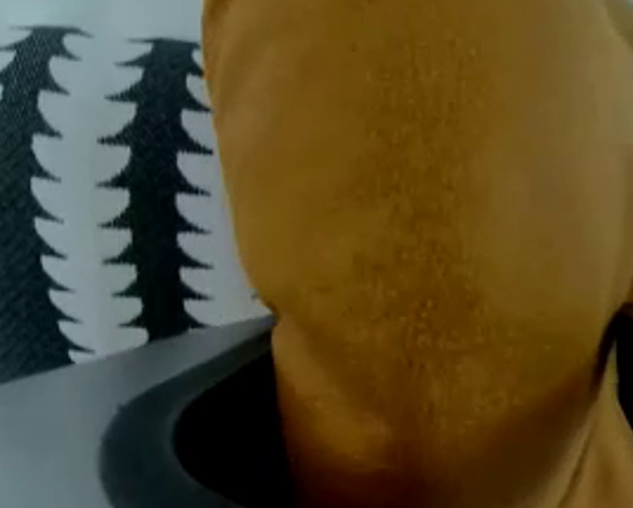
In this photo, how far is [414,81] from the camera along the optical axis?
0.219 feet

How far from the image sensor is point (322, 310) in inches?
3.55

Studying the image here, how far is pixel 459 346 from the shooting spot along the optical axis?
77 mm

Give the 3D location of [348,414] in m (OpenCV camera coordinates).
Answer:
(0.006, 0.041, 0.094)

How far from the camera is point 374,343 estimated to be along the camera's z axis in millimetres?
85

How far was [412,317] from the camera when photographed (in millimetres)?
80

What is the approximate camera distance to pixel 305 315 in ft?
0.308

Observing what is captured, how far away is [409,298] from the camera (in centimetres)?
7.9

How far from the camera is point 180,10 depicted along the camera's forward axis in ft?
0.484

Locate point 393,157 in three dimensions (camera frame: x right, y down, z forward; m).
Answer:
(0.015, -0.020, 0.073)

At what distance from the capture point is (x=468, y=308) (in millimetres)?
74
